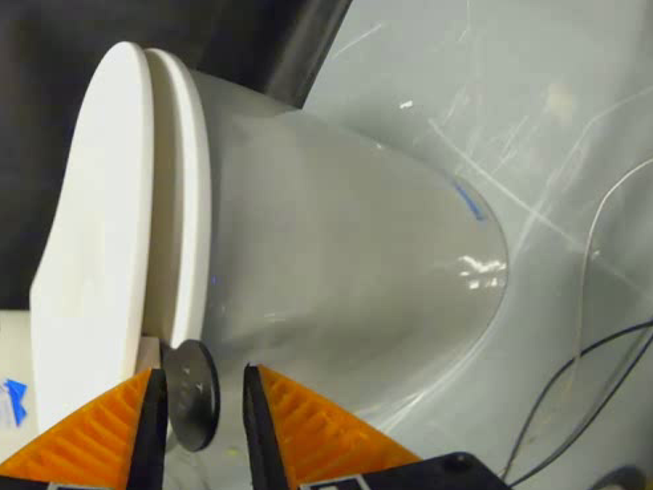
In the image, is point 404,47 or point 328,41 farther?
point 328,41

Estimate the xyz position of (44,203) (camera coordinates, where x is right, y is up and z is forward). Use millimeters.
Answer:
(-497, 76, 654)

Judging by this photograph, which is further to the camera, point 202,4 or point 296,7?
point 296,7

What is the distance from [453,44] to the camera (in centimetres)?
53.3

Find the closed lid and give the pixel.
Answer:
[97, 233]

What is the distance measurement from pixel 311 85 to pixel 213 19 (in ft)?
0.773

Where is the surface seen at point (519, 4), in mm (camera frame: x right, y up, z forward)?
(281, 330, 444)

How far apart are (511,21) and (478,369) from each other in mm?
475

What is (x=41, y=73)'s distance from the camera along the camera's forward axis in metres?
0.511

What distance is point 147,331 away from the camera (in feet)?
0.491

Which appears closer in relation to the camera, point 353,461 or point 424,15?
point 353,461

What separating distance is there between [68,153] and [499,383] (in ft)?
2.435

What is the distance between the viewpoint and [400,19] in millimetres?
605

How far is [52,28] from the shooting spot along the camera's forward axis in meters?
0.474

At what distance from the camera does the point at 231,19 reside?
2.066 feet

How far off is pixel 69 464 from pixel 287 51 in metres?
0.798

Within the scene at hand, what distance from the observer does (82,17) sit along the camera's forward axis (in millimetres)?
492

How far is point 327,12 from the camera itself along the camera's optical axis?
27.51 inches

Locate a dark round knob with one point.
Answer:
(190, 389)
